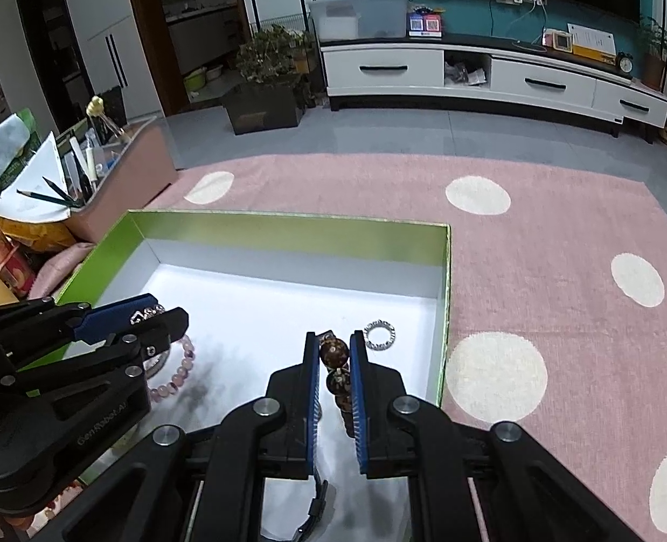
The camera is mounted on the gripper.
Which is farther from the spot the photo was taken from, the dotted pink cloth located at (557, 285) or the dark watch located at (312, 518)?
The dotted pink cloth
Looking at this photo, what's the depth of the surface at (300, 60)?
Approximately 155.7cm
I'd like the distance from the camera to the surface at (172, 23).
Approximately 201.8cm
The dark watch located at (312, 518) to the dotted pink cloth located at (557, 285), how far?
Approximately 24.9cm
